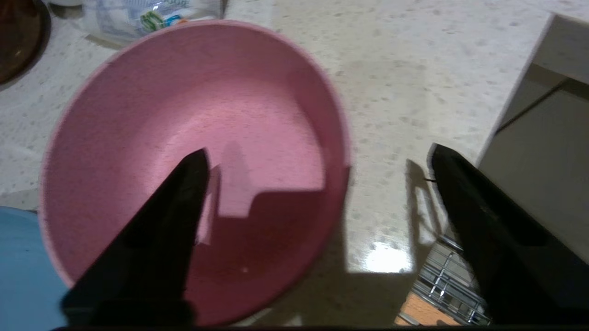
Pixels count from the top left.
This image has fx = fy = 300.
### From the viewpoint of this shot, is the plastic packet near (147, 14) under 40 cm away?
Yes.

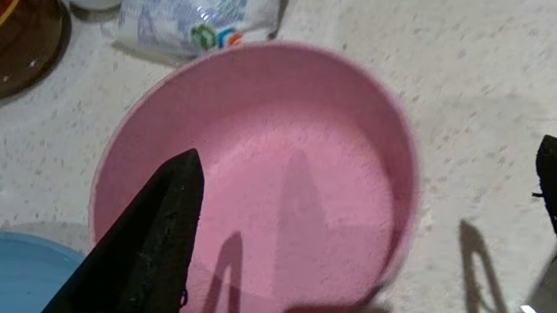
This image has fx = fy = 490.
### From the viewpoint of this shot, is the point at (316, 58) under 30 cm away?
Yes.

